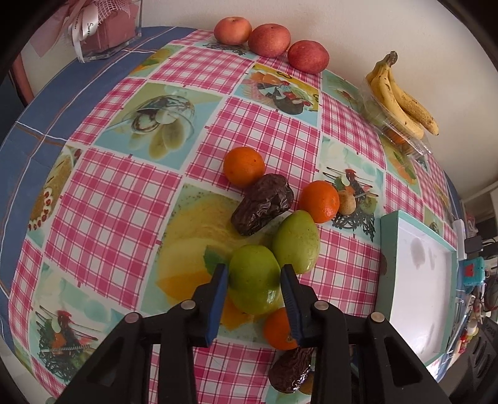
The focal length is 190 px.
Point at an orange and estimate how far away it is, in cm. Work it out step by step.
Position in the image: (244, 167)
Edges: (227, 178), (258, 153)
Size in pixels = √((258 − 227)² + (178 − 153)²) = 40 px
Actual size ≈ 3.3 cm
Distance from the camera = focal length × actual size ÷ size in pixels = 190 × 3.3 ÷ 40 = 15.7 cm
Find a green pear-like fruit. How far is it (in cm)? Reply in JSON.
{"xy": [296, 240], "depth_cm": 13.5}
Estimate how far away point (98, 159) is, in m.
0.140
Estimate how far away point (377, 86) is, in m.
0.205
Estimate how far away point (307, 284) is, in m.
0.162
